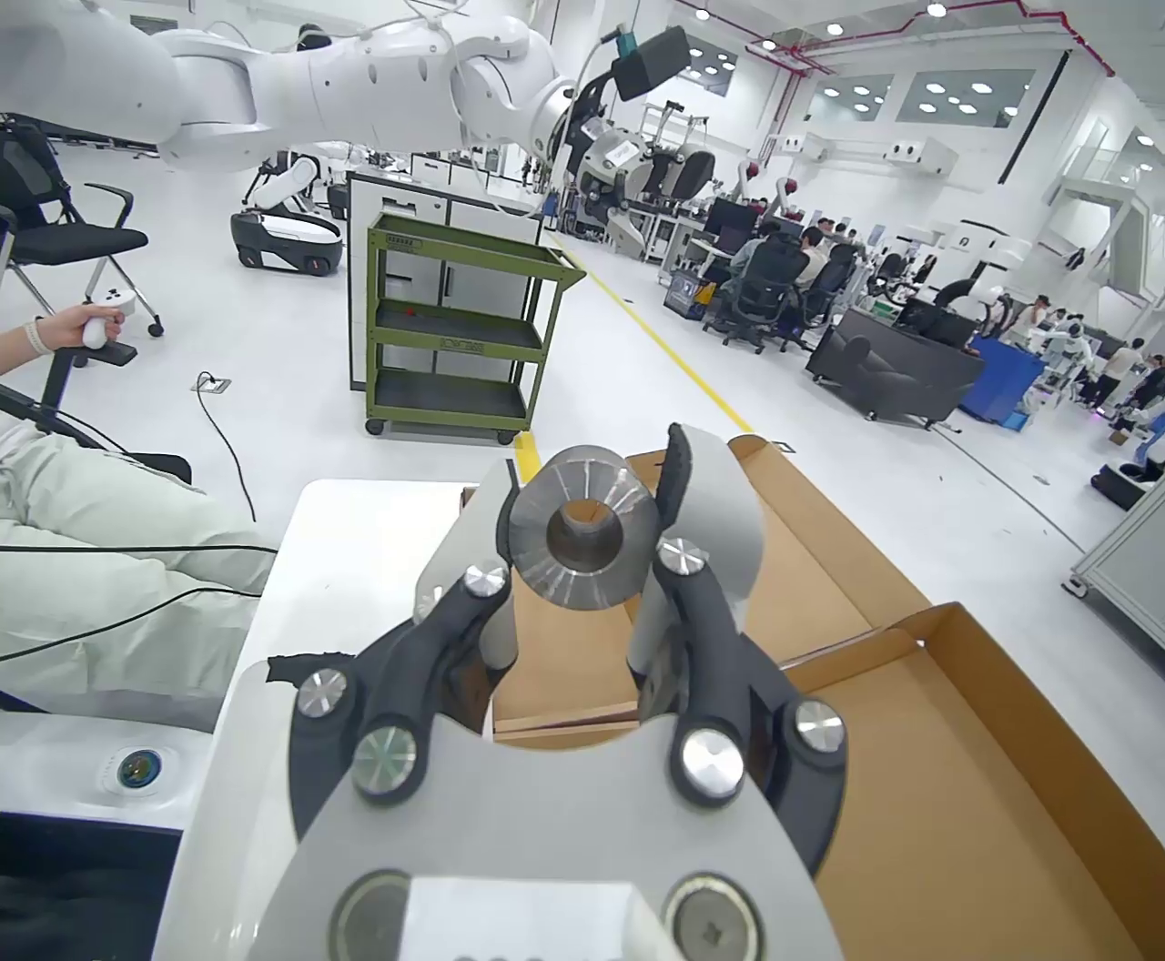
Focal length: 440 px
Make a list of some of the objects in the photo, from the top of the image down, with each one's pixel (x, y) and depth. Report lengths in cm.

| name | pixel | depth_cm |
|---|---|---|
| computer monitor | [724, 214] | 365.5 |
| computer monitor | [730, 239] | 362.9 |
| white cabinet | [418, 279] | 168.8 |
| white cabinet | [465, 287] | 172.7 |
| black office chair | [758, 298] | 345.4 |
| black office chair | [811, 308] | 372.4 |
| computer monitor | [947, 328] | 269.0 |
| gray sofa | [885, 370] | 286.1 |
| green utility cart | [506, 408] | 181.2 |
| brown cardboard box | [976, 824] | 26.8 |

